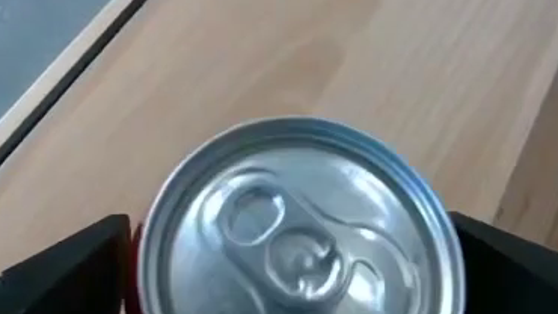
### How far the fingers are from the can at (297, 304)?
3.1 centimeters.

